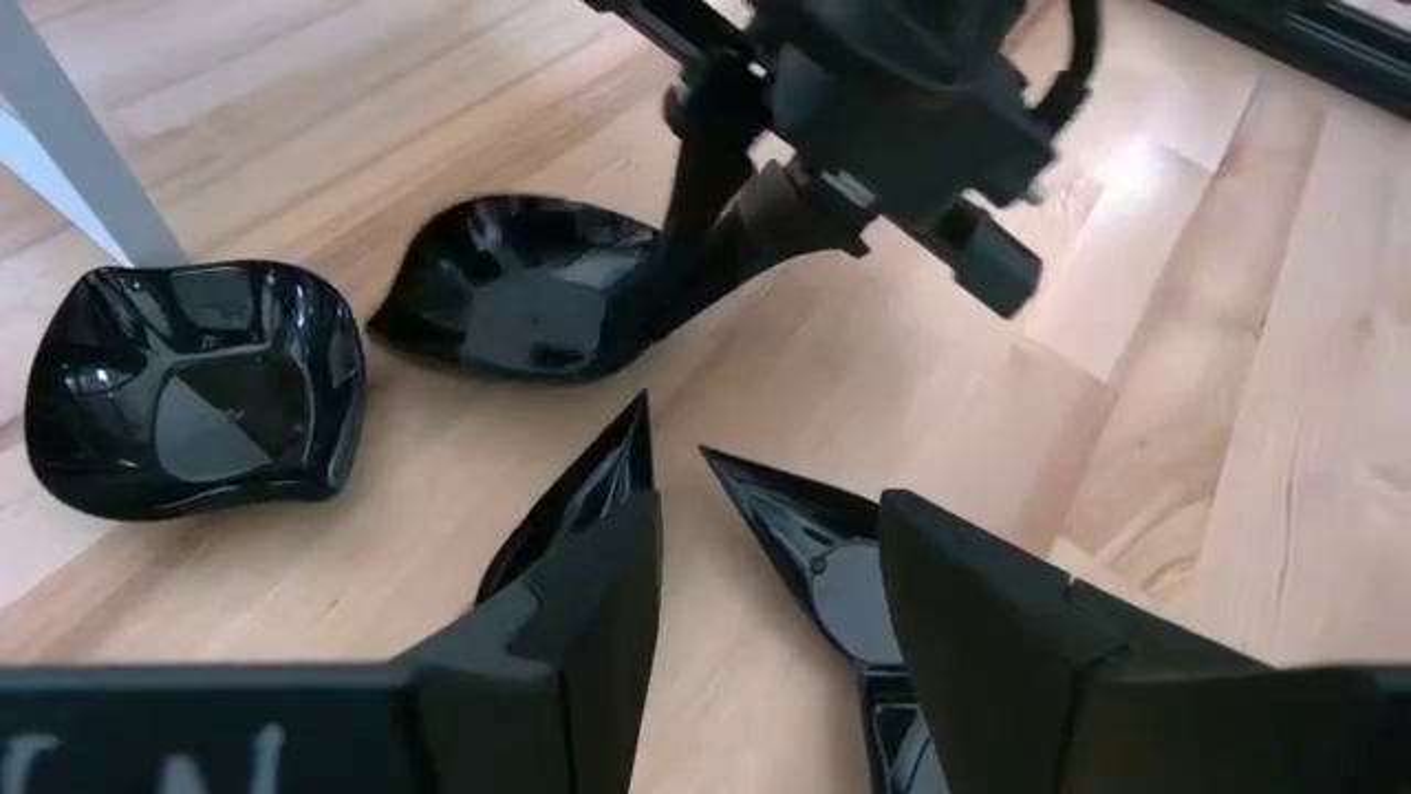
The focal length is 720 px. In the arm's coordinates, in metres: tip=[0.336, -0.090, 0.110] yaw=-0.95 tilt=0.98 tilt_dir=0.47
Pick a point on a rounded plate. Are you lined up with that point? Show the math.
Rounded plate: at (519, 287)
Spot straight below the gripper: (657, 706)
Error right in the picture ≈ -0.060 m
Error up in the picture ≈ 0.136 m
Picture right, in the arm's axes = (cos(yaw), sin(yaw)) = (cos(-0.95), sin(-0.95)) = (0.582, -0.813)
Picture up, in the arm's axes = (-sin(yaw), cos(yaw)) = (0.813, 0.582)
Move = error right × picture right + error up × picture up = -0.060 × (0.582, -0.813) + 0.136 × (0.813, 0.582) = (0.076, 0.128) m
Target = tip + move = (0.336, -0.090) + (0.076, 0.128) = (0.412, 0.038) m
Length of the move = √(0.076² + 0.128²) = 0.149 m
Lined up (within 0.02 m)? 0.149 ≥ 0.02, so no
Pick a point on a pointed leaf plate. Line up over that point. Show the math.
Pointed leaf plate: at (805, 561)
Spot straight below the gripper: (657, 706)
Error right in the picture ≈ 0.041 m
Error up in the picture ≈ 0.040 m
Picture right, in the arm's axes = (cos(yaw), sin(yaw)) = (cos(-0.95), sin(-0.95)) = (0.582, -0.813)
Picture up, in the arm's axes = (-sin(yaw), cos(yaw)) = (0.813, 0.582)
Move = error right × picture right + error up × picture up = 0.041 × (0.582, -0.813) + 0.040 × (0.813, 0.582) = (0.056, -0.010) m
Target = tip + move = (0.336, -0.090) + (0.056, -0.010) = (0.392, -0.100) m
Length of the move = √(0.056² + (-0.010)²) = 0.057 m
Lined up already (within 0.02 m)? 0.057 ≥ 0.02, so no
